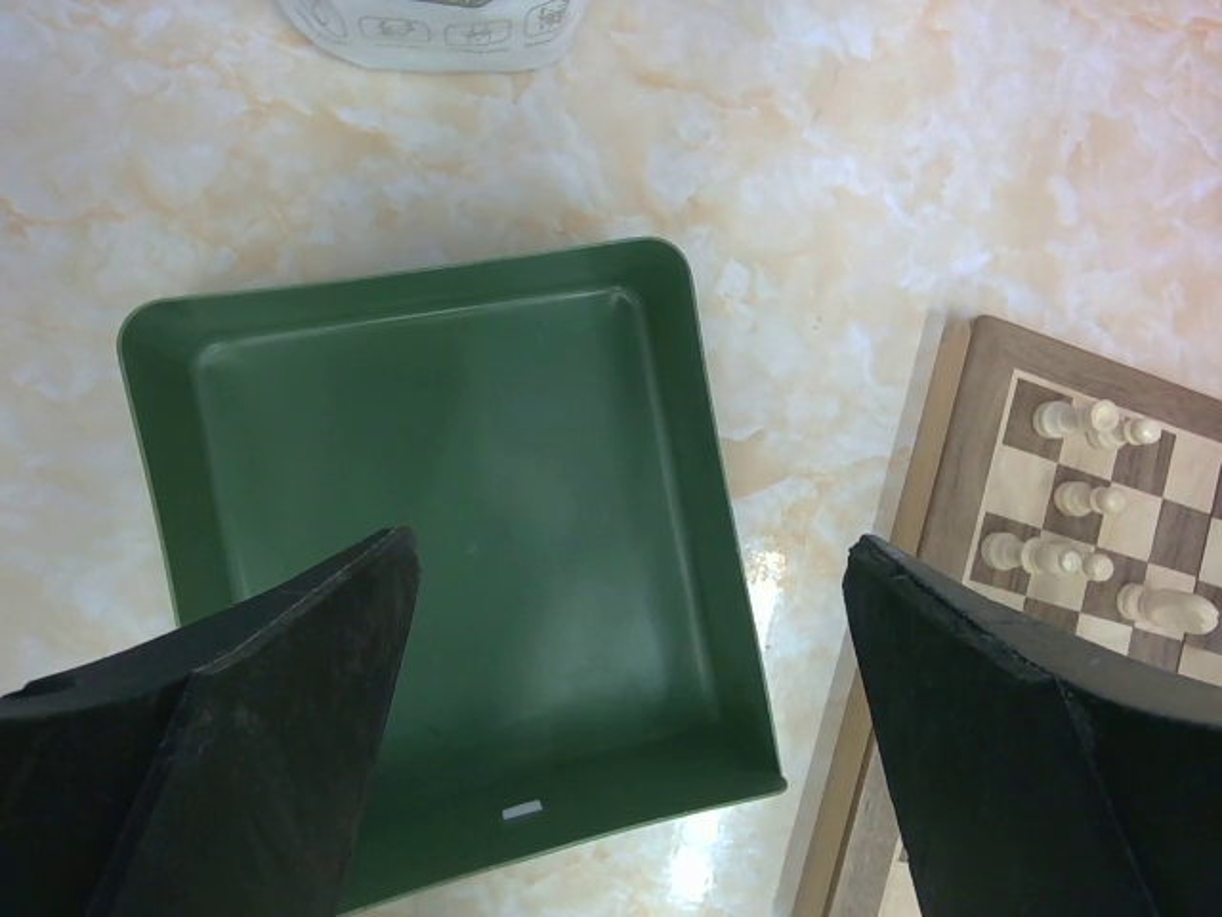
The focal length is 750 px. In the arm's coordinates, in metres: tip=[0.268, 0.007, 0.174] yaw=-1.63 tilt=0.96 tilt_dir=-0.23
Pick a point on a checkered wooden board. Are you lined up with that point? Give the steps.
Checkered wooden board: pixel (1165, 543)
Going straight down, the gripper lands at: (538, 531)
Gap right in the picture ≈ 0.287 m
Gap up in the picture ≈ -0.008 m
Picture right, in the arm's axes = (cos(yaw), sin(yaw)) = (cos(-1.63), sin(-1.63)) = (-0.059, -0.998)
Picture up, in the arm's axes = (-sin(yaw), cos(yaw)) = (0.998, -0.059)
Move = gap right × picture right + gap up × picture up = 0.287 × (-0.059, -0.998) + (-0.008) × (0.998, -0.059) = (-0.025, -0.286) m
Target = tip + move = (0.268, 0.007) + (-0.025, -0.286) = (0.243, -0.279) m
Distance to move = √((-0.025)² + (-0.286)²) = 0.287 m
Lined up (within 0.02 m)? 0.287 ≥ 0.02, so no
